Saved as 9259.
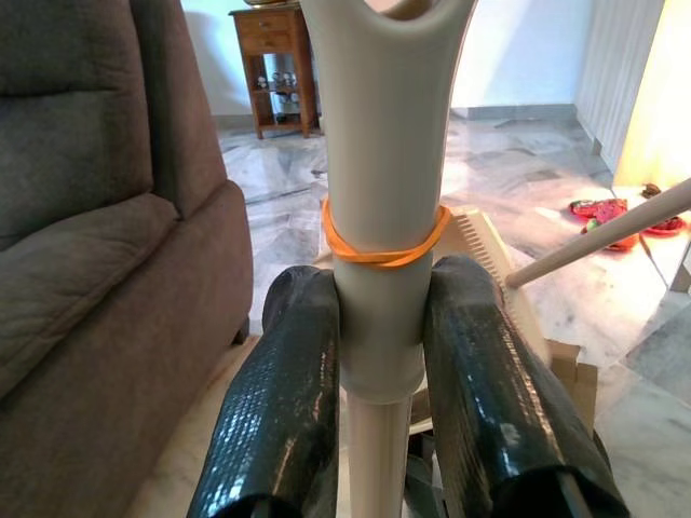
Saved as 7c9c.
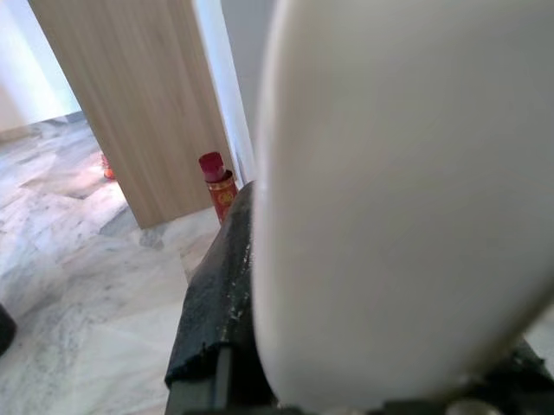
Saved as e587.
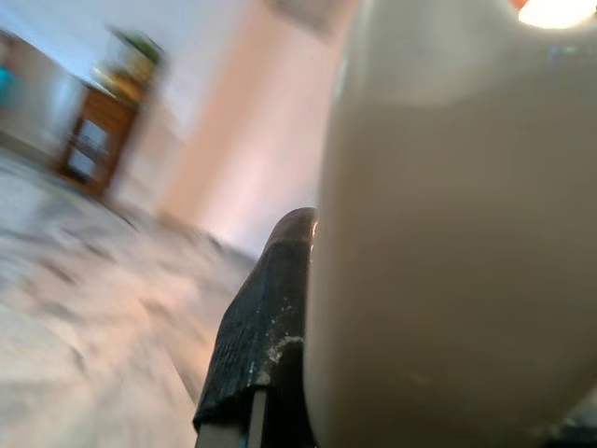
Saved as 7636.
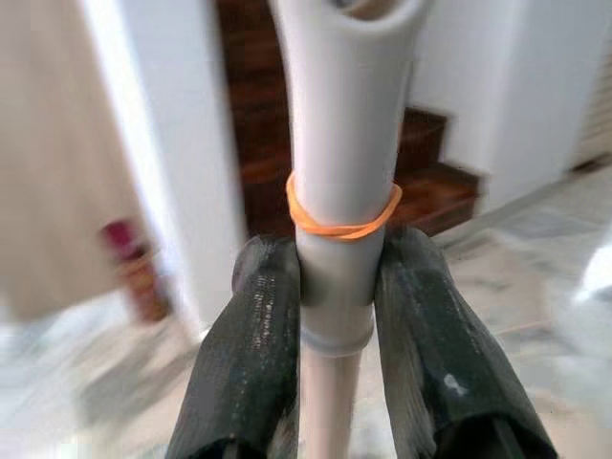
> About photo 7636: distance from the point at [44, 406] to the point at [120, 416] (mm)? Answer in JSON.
{"estimate_mm": 197}
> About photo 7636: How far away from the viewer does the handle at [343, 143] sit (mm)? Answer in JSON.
{"estimate_mm": 67}
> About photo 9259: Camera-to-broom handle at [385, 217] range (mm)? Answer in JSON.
{"estimate_mm": 76}
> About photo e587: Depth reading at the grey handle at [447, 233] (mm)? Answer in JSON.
{"estimate_mm": 54}
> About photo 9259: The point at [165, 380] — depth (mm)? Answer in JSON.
{"estimate_mm": 818}
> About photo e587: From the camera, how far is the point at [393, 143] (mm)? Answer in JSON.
{"estimate_mm": 58}
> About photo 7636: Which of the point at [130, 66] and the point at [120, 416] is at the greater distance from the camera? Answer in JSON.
{"estimate": "point at [120, 416]"}
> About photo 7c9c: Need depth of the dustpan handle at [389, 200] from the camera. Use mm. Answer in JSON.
{"estimate_mm": 61}
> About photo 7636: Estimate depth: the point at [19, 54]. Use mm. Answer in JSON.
{"estimate_mm": 855}
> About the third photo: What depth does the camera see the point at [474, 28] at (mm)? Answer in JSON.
{"estimate_mm": 61}
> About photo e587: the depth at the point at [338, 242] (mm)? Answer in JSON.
{"estimate_mm": 61}
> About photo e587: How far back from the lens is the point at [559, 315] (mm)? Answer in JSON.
{"estimate_mm": 55}
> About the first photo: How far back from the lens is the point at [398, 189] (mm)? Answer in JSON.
{"estimate_mm": 73}
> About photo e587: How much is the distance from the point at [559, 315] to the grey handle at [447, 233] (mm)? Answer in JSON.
{"estimate_mm": 21}
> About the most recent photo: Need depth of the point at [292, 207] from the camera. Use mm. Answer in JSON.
{"estimate_mm": 82}
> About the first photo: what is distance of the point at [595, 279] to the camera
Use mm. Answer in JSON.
{"estimate_mm": 1323}
